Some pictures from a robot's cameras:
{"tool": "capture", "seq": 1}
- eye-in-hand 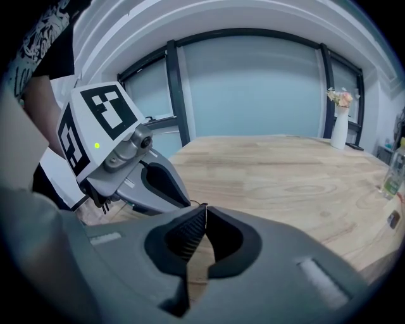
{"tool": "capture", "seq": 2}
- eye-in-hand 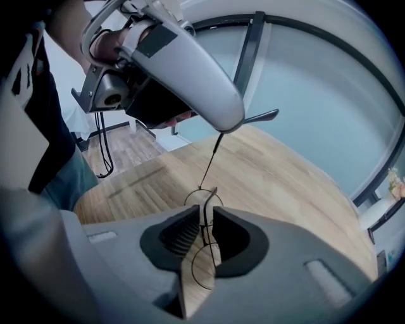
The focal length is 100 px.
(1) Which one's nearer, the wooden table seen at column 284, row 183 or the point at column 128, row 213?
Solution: the point at column 128, row 213
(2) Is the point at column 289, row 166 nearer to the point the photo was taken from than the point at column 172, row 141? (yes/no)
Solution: yes
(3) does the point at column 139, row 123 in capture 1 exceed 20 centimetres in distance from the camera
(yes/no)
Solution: no
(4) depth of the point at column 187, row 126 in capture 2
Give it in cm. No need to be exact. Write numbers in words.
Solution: one hundred fifty centimetres
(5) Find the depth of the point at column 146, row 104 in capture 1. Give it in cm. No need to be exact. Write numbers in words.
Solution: one hundred eight centimetres
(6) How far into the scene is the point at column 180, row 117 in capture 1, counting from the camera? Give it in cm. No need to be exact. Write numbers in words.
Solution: ninety-six centimetres
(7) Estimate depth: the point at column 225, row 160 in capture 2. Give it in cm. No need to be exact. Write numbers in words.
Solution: twenty-two centimetres
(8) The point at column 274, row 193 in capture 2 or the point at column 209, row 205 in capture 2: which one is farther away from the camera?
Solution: the point at column 274, row 193 in capture 2
